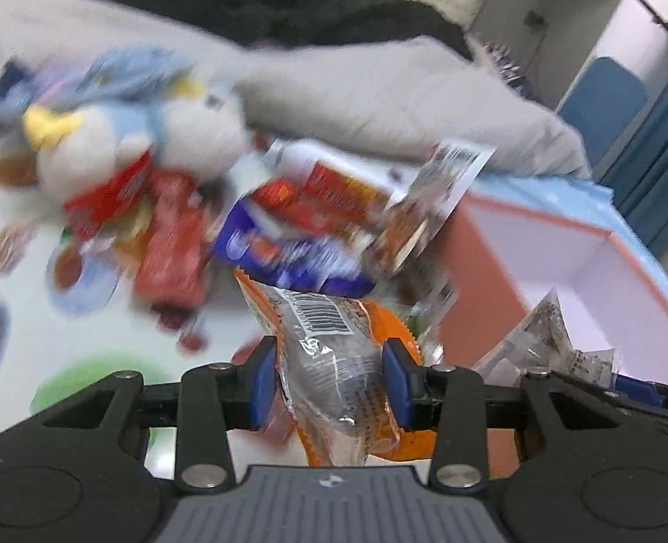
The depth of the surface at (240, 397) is 10 cm.
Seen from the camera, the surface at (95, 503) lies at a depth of 5 cm.
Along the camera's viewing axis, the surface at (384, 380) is 14 cm out.
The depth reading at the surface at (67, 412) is 8 cm.
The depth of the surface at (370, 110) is 62 cm.
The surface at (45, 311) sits 29 cm from the camera.
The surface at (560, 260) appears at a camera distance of 56 cm.
